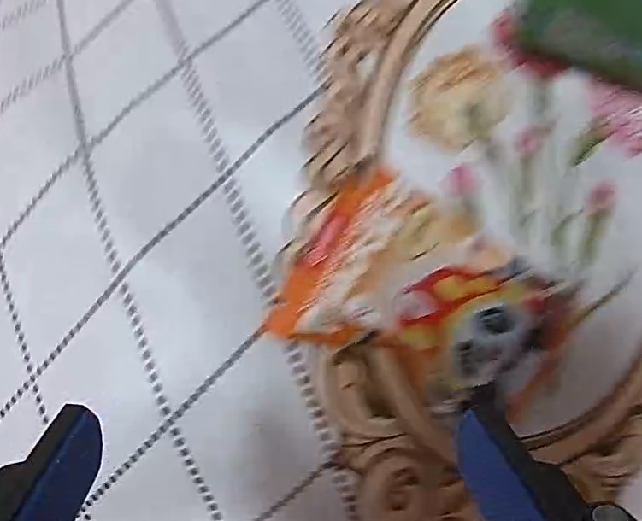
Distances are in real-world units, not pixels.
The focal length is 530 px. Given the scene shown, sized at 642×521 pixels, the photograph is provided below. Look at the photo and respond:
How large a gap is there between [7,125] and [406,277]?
7.16 inches

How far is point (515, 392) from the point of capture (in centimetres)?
17.5

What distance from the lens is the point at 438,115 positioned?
0.199 meters

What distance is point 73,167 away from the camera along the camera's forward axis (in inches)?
7.75

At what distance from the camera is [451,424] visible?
0.177 metres

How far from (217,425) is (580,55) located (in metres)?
0.195

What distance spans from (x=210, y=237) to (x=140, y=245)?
29 mm

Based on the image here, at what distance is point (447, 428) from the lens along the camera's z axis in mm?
176

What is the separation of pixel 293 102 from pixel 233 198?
0.046 metres

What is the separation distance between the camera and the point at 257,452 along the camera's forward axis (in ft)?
0.580

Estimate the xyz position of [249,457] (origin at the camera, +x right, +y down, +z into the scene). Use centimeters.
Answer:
(-2.5, 7.0, 17.6)

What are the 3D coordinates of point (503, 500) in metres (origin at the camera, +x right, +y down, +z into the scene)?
(0.037, 0.048, 0.093)

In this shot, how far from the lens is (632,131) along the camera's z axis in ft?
0.607

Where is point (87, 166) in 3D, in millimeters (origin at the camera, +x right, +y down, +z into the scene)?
(-95, -39, 198)

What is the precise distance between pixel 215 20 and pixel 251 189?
0.264ft

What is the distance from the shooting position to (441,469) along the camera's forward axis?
17.4cm

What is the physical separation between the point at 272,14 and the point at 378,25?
0.046 metres

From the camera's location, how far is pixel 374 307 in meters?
0.184
